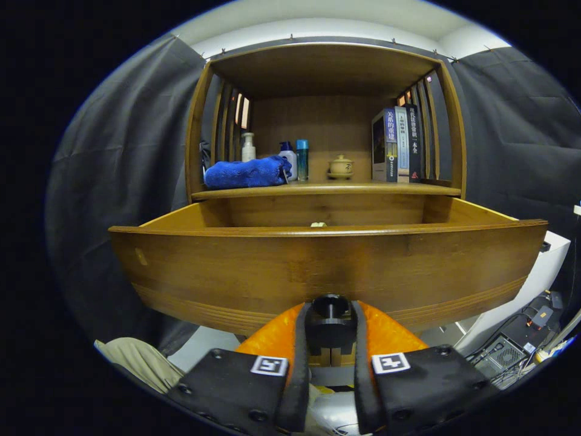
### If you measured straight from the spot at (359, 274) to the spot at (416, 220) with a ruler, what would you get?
Around 14.7 in.

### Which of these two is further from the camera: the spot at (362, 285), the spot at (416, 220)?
The spot at (416, 220).

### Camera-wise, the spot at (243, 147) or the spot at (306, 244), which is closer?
The spot at (306, 244).

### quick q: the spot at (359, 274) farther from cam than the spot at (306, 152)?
No.

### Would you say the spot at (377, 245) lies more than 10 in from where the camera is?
No.

